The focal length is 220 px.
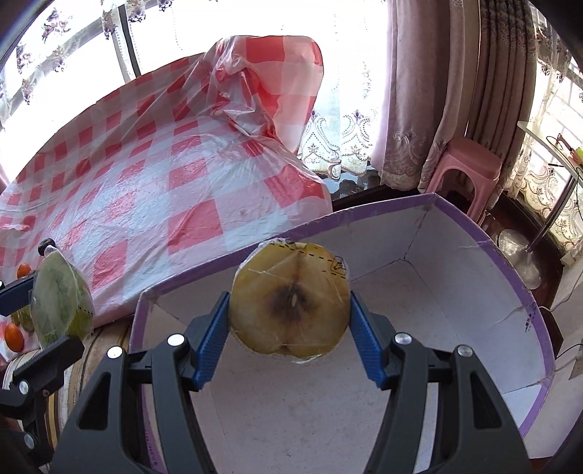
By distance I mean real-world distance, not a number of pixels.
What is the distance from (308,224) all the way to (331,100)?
2.863 ft

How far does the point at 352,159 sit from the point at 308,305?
1099mm

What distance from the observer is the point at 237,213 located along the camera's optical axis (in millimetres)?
206

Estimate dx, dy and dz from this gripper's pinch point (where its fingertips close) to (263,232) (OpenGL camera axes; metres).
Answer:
(-0.024, 0.043, -0.058)

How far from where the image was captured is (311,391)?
0.191 m

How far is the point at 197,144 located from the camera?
0.326 metres

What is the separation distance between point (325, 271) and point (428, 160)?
1.008m

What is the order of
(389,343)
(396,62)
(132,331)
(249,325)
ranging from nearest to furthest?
1. (389,343)
2. (249,325)
3. (132,331)
4. (396,62)

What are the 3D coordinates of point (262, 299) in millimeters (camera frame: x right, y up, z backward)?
(-13, -28, -104)

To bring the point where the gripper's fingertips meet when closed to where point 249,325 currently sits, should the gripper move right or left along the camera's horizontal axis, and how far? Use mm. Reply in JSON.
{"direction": "left", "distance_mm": 21}

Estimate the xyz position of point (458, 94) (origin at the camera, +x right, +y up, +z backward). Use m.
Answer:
(0.626, 0.543, -0.525)

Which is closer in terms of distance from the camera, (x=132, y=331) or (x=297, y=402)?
(x=132, y=331)

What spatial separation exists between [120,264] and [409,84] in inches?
38.71

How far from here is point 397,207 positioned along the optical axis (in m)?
0.196

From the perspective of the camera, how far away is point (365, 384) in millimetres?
189

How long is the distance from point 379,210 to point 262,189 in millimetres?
117

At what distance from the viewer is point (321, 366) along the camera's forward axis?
20.8 cm

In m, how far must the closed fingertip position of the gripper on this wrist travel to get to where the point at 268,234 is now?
0.072

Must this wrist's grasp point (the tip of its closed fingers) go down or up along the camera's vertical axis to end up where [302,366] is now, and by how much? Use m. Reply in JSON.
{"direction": "down", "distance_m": 0.096}

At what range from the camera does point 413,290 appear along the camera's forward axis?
249mm

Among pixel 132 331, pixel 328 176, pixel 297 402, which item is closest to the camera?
pixel 132 331

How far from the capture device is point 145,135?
0.443 meters

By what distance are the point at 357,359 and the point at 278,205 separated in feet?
0.589

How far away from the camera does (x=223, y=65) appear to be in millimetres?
272

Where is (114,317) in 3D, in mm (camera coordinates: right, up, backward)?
(-167, -73, -154)

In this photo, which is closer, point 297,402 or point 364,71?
point 297,402

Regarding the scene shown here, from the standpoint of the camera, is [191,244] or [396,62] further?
[396,62]
